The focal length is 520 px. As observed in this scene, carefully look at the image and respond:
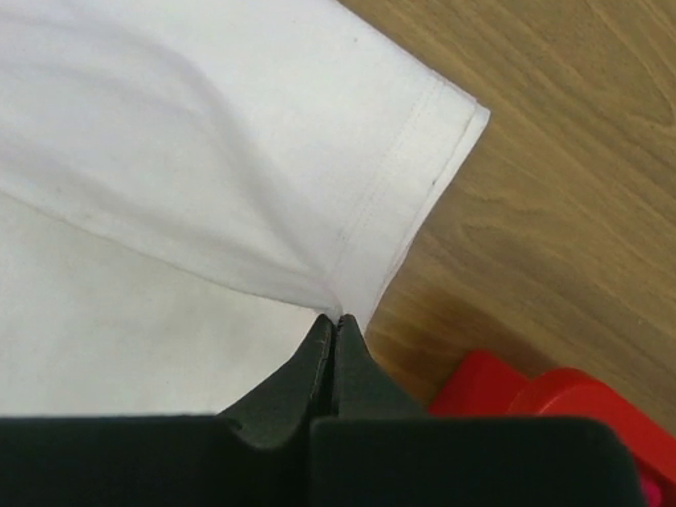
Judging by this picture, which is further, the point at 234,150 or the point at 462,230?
the point at 462,230

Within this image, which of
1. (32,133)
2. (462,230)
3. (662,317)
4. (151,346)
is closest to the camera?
(32,133)

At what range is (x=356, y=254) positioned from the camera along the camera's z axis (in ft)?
0.706

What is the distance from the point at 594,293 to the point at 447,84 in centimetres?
13.0

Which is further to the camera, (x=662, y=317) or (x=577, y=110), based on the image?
(x=662, y=317)

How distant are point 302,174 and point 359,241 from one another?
0.036 meters

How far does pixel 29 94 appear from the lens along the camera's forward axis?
0.589 feet

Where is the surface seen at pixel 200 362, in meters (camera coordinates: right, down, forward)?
(-0.057, 0.045, 0.216)

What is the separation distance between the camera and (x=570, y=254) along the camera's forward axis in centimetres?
24.8

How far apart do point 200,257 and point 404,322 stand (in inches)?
3.69

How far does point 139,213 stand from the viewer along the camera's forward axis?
0.196m

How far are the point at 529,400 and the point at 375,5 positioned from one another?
0.158m

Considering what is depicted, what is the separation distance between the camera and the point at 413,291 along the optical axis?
23.3 centimetres

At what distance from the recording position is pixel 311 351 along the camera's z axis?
0.375 feet

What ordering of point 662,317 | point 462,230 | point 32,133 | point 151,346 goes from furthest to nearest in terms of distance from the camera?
point 662,317
point 462,230
point 151,346
point 32,133

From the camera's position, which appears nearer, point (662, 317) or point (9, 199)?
point (9, 199)

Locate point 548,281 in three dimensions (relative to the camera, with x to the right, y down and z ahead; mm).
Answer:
(102, 14, 248)

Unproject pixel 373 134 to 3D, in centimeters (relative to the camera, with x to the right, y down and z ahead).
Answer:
(1.4, -4.8, 20.8)

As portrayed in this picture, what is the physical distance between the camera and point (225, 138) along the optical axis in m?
0.196

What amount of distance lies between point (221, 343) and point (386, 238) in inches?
3.19

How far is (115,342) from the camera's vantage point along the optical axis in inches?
8.13

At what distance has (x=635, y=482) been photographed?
31mm

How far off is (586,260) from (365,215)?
4.68 inches
